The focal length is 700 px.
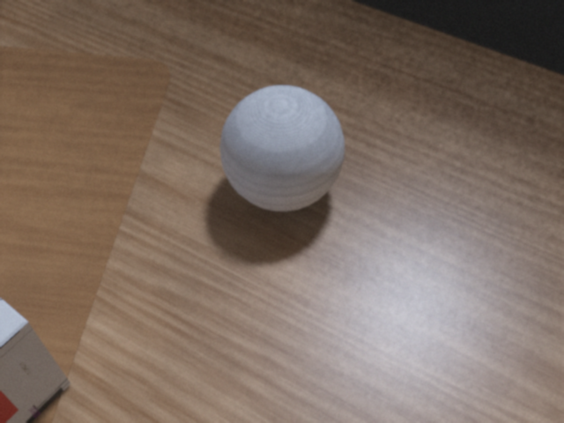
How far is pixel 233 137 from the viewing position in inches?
11.80

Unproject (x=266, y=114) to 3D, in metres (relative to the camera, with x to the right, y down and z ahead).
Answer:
(-0.006, -0.041, 0.293)

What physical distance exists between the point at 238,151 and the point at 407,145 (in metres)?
0.101

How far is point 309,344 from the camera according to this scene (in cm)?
29.2

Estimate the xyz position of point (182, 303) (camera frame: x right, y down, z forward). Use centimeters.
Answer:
(-4.3, 4.0, 30.5)

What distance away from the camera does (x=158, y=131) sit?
0.364m

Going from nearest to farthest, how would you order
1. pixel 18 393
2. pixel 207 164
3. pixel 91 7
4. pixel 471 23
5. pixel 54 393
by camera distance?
pixel 18 393 → pixel 54 393 → pixel 207 164 → pixel 91 7 → pixel 471 23

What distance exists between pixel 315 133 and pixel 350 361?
0.096 meters

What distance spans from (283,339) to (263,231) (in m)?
0.056

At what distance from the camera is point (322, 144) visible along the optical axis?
296 mm

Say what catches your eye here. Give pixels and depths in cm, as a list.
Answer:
- ball (282, 148): 29.0 cm

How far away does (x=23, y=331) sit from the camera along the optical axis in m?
0.239

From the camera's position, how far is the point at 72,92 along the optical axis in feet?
1.255

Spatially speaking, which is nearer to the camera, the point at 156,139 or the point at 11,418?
the point at 11,418

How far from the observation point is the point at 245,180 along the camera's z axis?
300 millimetres

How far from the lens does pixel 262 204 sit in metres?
0.310

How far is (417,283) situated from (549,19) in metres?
0.308

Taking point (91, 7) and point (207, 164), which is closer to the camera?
point (207, 164)
